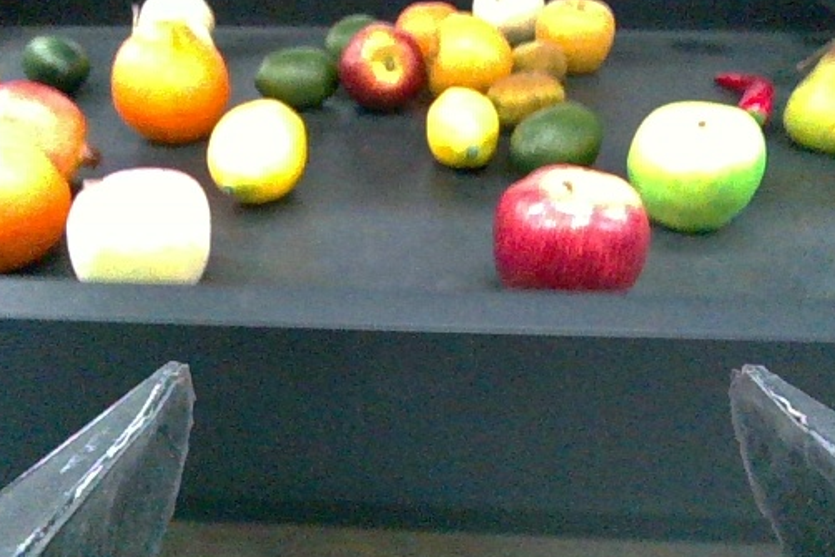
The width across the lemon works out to 0.06 meters.
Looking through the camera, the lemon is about 0.51 meters away.
